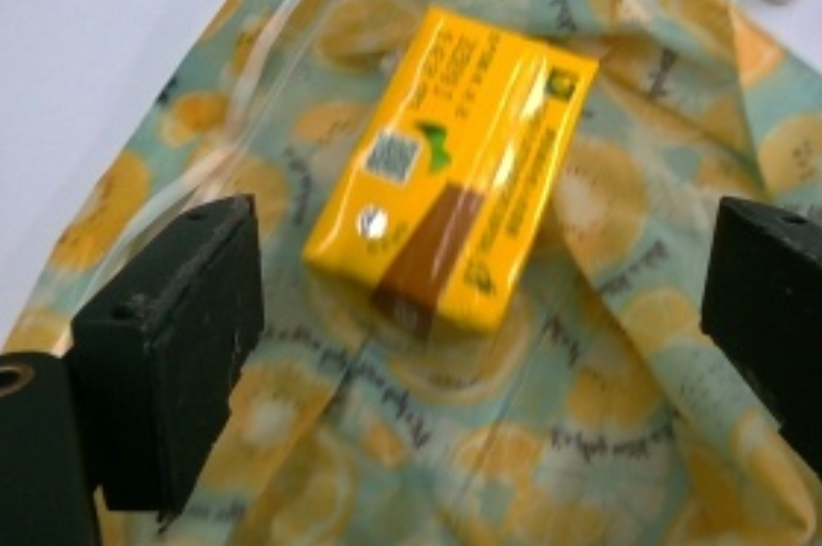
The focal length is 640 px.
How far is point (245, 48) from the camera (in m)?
0.217
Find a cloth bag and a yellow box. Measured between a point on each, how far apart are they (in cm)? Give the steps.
Cloth bag: pixel (576, 430), depth ≈ 20.4 cm
Yellow box: pixel (430, 218), depth ≈ 12.4 cm
Gap in the image plane ≈ 8.5 cm
Depth gap = 20.4 − 12.4 = 8.0 cm
Total distance = √(gap in the image plane² + depth gap²) = √(8.5² + 8.0²) = 11.7 cm
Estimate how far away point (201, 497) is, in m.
0.182
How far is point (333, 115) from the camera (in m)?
0.241
